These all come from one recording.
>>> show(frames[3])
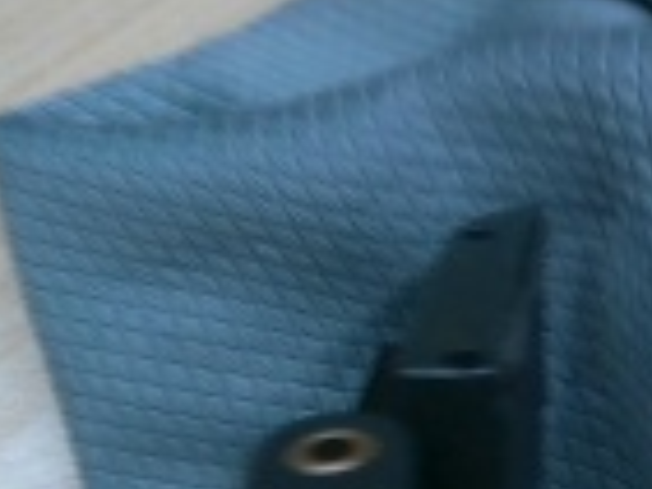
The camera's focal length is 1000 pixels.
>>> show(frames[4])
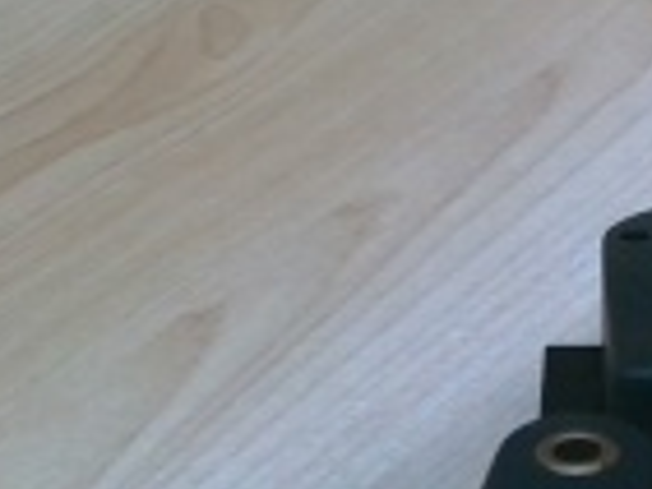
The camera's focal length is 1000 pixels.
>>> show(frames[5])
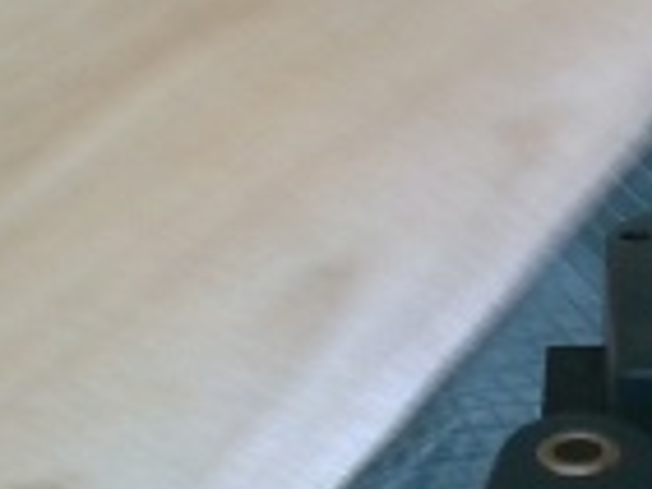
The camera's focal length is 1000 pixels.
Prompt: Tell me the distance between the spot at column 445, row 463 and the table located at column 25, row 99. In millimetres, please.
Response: I get 103 millimetres.

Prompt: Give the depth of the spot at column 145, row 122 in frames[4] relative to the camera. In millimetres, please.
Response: 223 millimetres.

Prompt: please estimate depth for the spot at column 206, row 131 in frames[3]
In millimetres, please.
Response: Estimated at 120 millimetres.

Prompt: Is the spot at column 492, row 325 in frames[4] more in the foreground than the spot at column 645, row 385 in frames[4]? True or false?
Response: False.

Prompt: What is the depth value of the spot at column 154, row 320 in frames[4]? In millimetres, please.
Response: Its depth is about 200 millimetres.

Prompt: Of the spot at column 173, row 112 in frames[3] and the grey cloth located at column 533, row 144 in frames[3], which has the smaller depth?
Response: The grey cloth located at column 533, row 144 in frames[3], by the look of it.

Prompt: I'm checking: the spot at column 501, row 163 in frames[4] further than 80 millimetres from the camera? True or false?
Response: True.

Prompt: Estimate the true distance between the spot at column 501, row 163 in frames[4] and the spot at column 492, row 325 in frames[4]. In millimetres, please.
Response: 35 millimetres

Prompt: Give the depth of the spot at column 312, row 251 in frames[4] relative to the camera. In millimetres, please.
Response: It's roughly 200 millimetres from the lens.

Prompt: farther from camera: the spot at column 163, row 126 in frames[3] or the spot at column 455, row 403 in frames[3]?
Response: the spot at column 163, row 126 in frames[3]

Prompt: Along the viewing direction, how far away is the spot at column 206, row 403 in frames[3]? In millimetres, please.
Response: It's roughly 112 millimetres from the lens.

